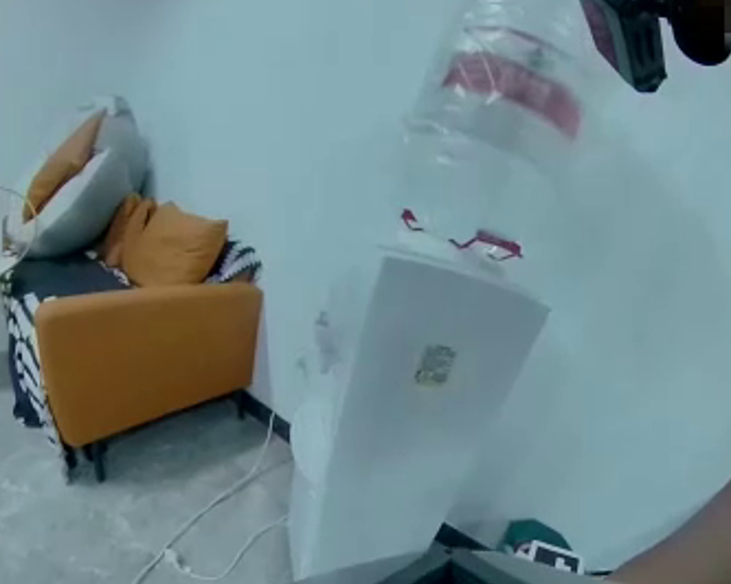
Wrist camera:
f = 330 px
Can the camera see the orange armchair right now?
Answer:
Yes.
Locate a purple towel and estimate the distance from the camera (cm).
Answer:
No purple towel in view, so I can't say.
